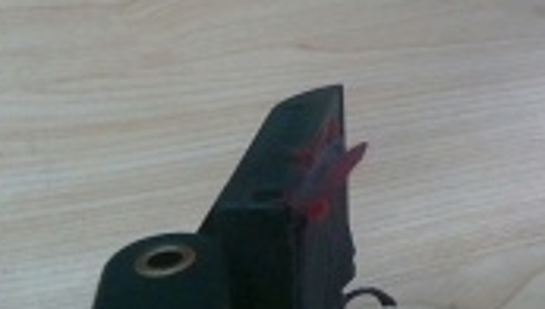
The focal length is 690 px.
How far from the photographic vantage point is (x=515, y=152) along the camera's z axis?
201 millimetres

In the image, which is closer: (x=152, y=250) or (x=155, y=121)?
(x=152, y=250)

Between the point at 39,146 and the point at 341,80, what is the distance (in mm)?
91

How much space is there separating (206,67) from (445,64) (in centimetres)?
7.9

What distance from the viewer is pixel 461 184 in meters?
0.20

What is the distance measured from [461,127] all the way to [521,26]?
0.06 m

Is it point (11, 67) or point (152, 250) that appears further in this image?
point (11, 67)

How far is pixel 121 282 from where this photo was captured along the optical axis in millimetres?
73

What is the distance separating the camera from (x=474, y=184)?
195 millimetres

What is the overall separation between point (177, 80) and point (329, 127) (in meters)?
0.14

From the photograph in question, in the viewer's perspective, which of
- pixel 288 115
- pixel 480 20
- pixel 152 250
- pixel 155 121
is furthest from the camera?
pixel 480 20

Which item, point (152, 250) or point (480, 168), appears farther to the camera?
point (480, 168)

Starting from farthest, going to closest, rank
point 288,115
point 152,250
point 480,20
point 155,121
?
point 480,20
point 155,121
point 288,115
point 152,250

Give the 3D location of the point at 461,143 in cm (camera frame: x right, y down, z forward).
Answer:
(5.8, -0.3, 20.5)

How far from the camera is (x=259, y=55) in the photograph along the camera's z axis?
234 millimetres

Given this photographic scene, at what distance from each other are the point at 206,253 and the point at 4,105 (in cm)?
16.6

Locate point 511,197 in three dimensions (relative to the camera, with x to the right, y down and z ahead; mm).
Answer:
(69, 13, 191)

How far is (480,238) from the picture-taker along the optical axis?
0.601ft

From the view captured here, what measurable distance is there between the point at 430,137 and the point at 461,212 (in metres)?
0.03

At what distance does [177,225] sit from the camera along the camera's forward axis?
0.19m

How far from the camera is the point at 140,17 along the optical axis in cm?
24.8

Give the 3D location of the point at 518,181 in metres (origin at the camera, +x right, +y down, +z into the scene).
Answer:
(0.073, 0.008, 0.195)

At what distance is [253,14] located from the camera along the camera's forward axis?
9.75 inches
